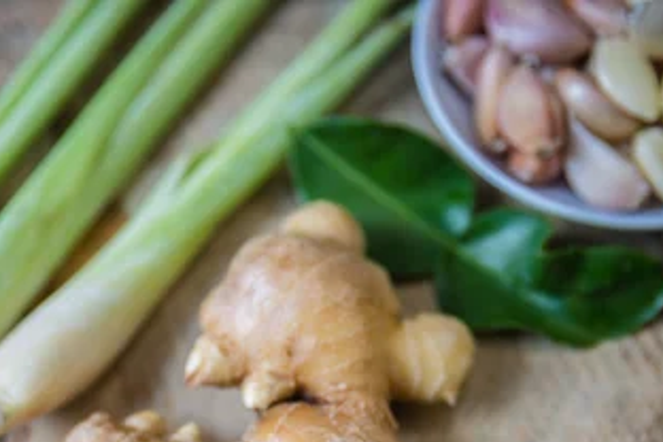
At full length, the green leaf seen at <466, 241> measures close to 3.7 in.
